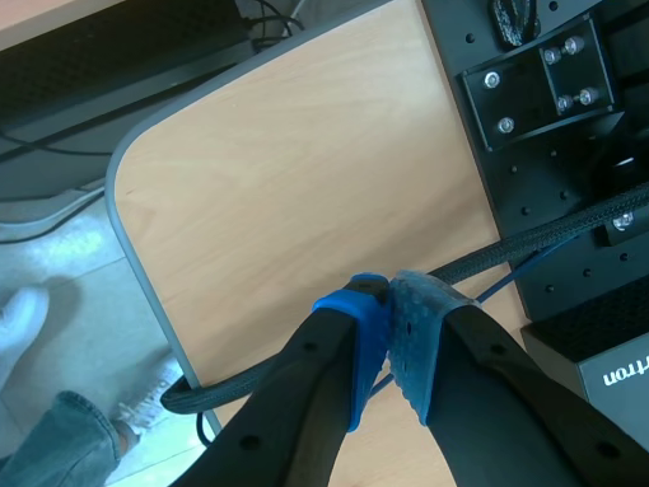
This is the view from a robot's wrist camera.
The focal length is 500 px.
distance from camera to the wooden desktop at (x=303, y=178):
0.338 metres.
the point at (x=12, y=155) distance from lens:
0.554 metres.
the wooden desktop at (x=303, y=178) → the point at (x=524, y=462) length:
0.281 metres.
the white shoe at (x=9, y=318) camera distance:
0.913 metres.
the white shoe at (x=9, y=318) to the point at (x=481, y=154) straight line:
0.909 metres.
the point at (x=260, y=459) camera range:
0.065 metres.
